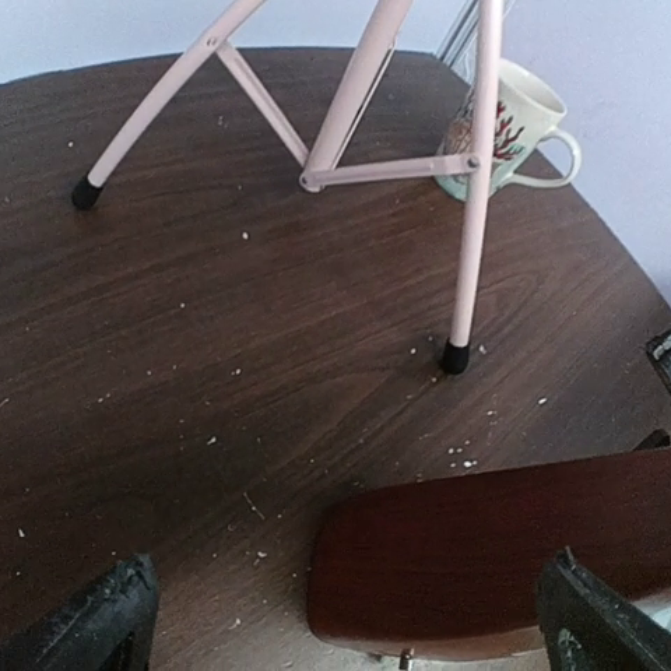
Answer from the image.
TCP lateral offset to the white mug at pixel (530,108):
Right by 16 centimetres.
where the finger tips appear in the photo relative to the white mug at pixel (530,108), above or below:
Below.
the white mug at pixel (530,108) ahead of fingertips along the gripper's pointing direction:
35 centimetres.
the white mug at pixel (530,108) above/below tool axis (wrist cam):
Up by 13 centimetres.
